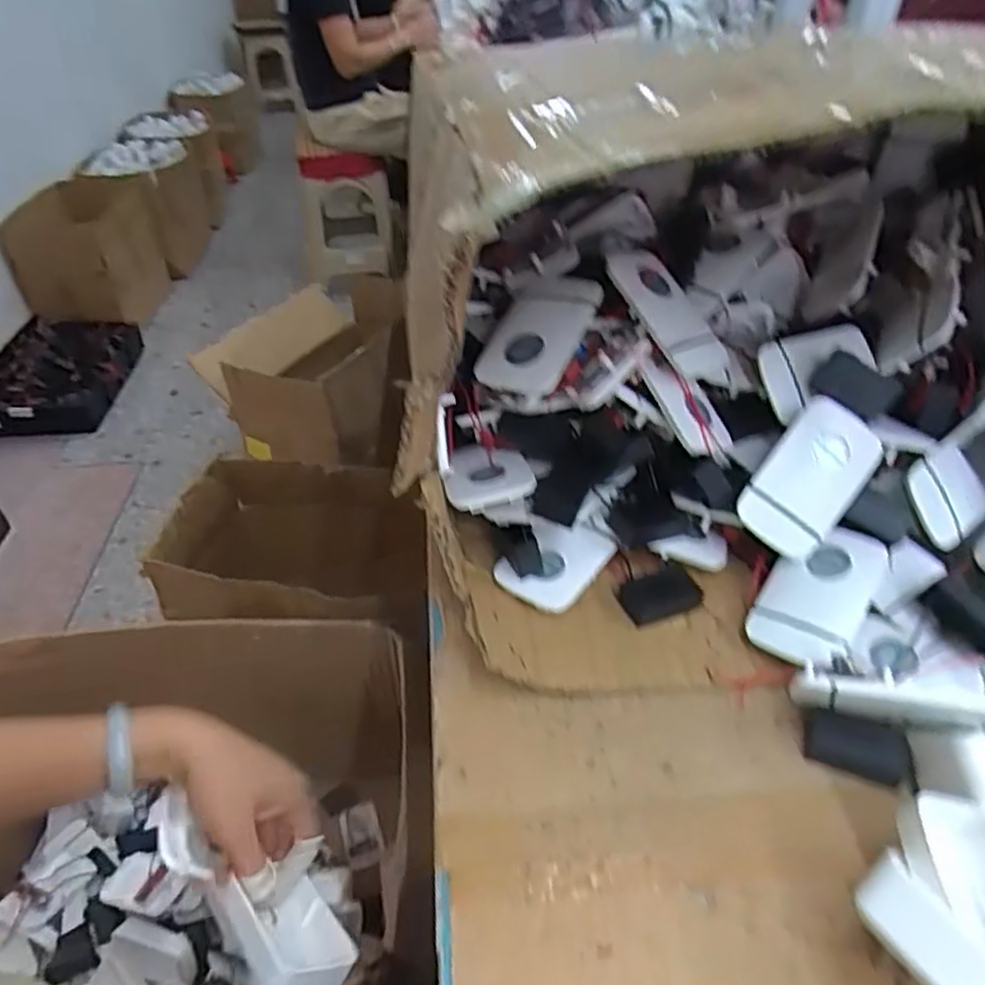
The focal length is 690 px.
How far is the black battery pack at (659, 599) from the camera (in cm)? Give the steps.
Endpoints: (623, 610), (695, 581)
Actual size ≈ 5.2 cm
Size in the image = √((695 − 623)² + (610 − 581)²) = 78 px
Distance = focal length × actual size ÷ size in the image = 690 × 5.2 ÷ 78 = 46.0 cm
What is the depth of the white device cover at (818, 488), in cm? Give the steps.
Endpoints: (857, 416), (762, 542)
Actual size ≈ 10.2 cm
Size in the image = √((857 − 762)² + (542 − 416)²) = 158 px
Distance = focal length × actual size ÷ size in the image = 690 × 10.2 ÷ 158 = 44.5 cm
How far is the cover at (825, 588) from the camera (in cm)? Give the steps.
Endpoints: (854, 531), (784, 661)
Actual size ≈ 9.4 cm
Size in the image = √((854 − 784)² + (661 − 531)²) = 148 px
Distance = focal length × actual size ÷ size in the image = 690 × 9.4 ÷ 148 = 43.8 cm
